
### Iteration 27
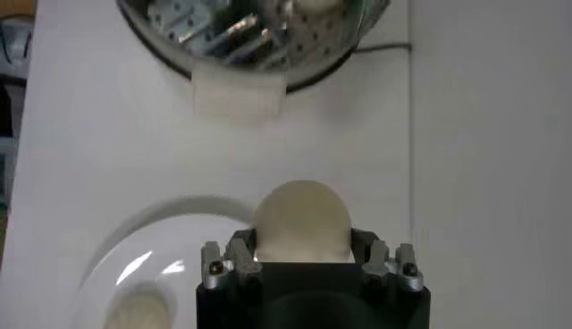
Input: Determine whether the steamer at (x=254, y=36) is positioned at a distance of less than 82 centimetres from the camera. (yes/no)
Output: yes
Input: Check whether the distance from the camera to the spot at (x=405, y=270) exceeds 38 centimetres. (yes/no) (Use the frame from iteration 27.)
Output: no

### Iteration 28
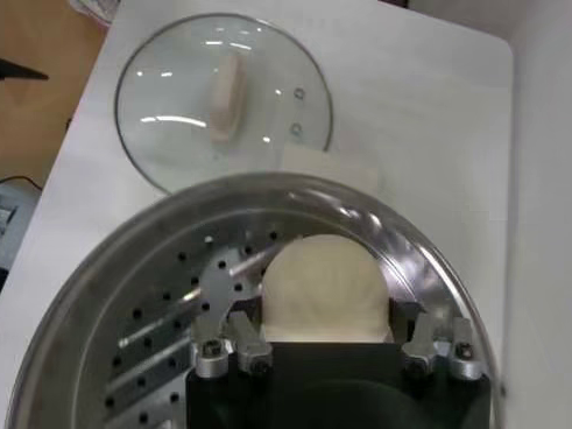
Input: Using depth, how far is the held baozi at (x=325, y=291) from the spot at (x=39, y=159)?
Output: Best guess: 129.8 centimetres.
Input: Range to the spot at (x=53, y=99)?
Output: Around 129.3 centimetres.
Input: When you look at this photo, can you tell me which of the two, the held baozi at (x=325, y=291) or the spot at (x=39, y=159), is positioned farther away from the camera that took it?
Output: The spot at (x=39, y=159) is further.

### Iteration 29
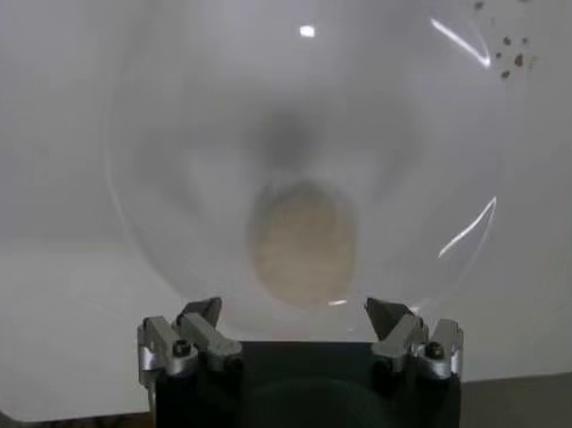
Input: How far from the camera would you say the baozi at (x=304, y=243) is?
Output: Estimated at 31.4 centimetres.
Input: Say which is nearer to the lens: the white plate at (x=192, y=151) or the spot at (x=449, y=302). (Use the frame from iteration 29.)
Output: Should be the white plate at (x=192, y=151).
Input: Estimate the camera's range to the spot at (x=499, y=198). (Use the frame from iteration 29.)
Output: 34.8 centimetres from the camera.
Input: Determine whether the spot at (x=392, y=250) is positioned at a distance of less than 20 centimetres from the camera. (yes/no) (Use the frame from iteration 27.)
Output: no
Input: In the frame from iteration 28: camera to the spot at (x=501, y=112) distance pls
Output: Maybe 57.0 centimetres.
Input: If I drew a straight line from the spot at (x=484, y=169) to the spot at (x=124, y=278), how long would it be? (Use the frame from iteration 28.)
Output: Around 49.3 centimetres, point to point.
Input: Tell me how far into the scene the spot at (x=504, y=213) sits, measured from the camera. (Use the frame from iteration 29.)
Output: Depth: 35.0 centimetres.
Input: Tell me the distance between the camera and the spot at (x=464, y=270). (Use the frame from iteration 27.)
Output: Close to 38.8 centimetres.
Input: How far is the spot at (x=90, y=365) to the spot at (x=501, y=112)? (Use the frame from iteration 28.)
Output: About 61.7 centimetres apart.
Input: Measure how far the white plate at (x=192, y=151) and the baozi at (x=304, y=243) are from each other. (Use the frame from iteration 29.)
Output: Roughly 11.6 centimetres in a straight line.
